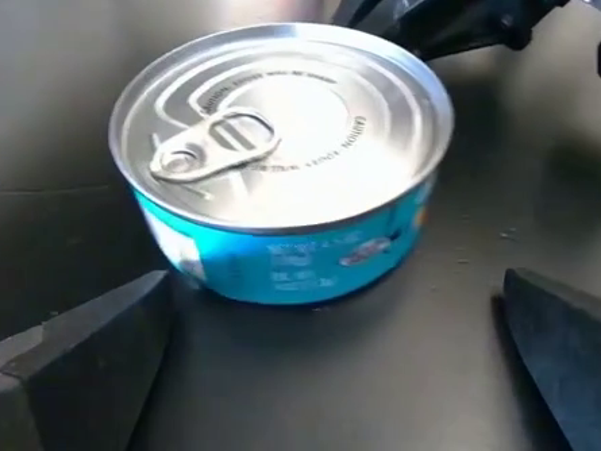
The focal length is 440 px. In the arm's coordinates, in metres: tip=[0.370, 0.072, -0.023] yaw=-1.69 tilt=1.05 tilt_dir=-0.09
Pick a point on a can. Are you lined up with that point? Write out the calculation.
Can: at (282, 168)
Where the gripper would land, going straight down: (340, 288)
Offset right in the image: about -0.013 m
Offset up in the image: about 0.015 m
Image right, in the arm's axes = (cos(yaw), sin(yaw)) = (cos(-1.69), sin(-1.69)) = (-0.119, -0.993)
Image up, in the arm's axes = (-sin(yaw), cos(yaw)) = (0.993, -0.119)
Move = offset right * image right + offset up * image up = -0.013 * (-0.119, -0.993) + 0.015 * (0.993, -0.119) = (0.016, 0.011) m
New position = tip + move = (0.370, 0.072) + (0.016, 0.011) = (0.386, 0.083) m
Distance to move = sqrt(0.016^2 + 0.011^2) = 0.019 m
Lined up (within 0.02 m)? 0.019 < 0.02, so yes
